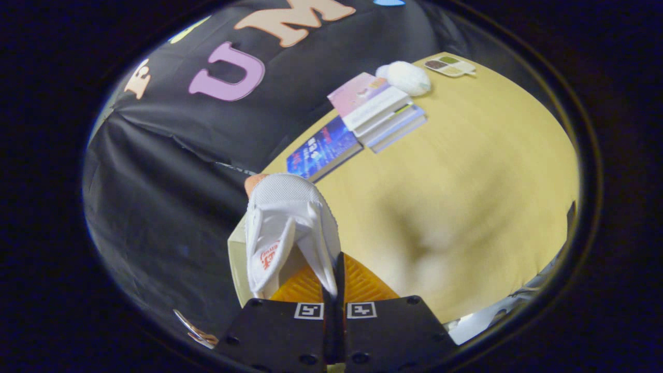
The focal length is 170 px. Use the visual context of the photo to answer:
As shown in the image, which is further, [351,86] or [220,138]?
[220,138]

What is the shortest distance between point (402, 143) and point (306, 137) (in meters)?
0.401

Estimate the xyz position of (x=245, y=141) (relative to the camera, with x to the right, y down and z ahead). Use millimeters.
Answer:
(-460, -302, 746)

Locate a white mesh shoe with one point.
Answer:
(287, 223)

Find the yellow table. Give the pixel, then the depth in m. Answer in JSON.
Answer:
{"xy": [466, 197], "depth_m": 0.245}

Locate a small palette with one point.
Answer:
[449,66]

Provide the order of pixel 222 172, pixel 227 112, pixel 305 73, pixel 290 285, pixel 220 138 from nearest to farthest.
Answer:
1. pixel 290 285
2. pixel 305 73
3. pixel 227 112
4. pixel 220 138
5. pixel 222 172

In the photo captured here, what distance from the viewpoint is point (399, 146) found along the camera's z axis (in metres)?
0.369

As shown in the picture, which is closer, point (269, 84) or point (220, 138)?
point (269, 84)

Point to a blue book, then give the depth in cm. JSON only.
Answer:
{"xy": [323, 147], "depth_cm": 48.0}

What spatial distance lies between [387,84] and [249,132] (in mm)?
674

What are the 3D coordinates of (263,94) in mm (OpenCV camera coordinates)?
(-300, -479, 552)

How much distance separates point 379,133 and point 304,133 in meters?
0.392

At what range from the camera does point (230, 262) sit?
0.370 meters

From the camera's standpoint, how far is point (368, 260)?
1.067 feet

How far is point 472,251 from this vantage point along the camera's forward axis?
0.680 feet

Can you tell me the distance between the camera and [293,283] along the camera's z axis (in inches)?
3.79

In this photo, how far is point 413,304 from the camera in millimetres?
61

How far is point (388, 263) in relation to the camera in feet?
0.971

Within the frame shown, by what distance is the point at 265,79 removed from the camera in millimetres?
478

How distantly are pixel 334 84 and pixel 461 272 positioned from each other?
80.7cm
